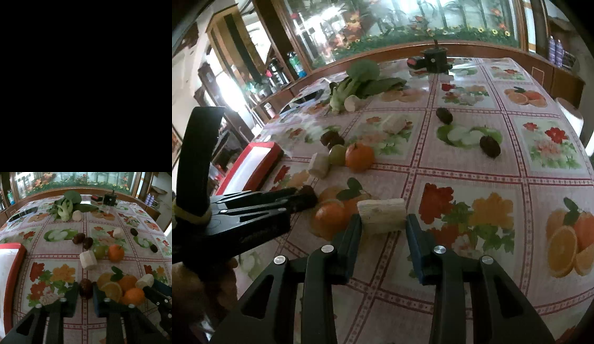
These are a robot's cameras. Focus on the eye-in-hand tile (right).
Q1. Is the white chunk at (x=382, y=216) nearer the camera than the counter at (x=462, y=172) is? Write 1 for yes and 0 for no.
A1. 1

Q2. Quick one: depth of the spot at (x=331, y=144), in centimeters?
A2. The spot at (x=331, y=144) has a depth from the camera of 21.7 cm.

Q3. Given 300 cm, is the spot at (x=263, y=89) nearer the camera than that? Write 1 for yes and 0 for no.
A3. 1

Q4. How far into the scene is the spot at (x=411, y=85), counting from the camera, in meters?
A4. Seen from the camera, the spot at (x=411, y=85) lies at a depth of 0.301 m.

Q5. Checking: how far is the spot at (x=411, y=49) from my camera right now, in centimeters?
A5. The camera is separated from the spot at (x=411, y=49) by 84.1 cm.

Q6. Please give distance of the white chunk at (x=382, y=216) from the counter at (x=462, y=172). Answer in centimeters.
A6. The vector from the white chunk at (x=382, y=216) to the counter at (x=462, y=172) has a length of 9.3 cm.

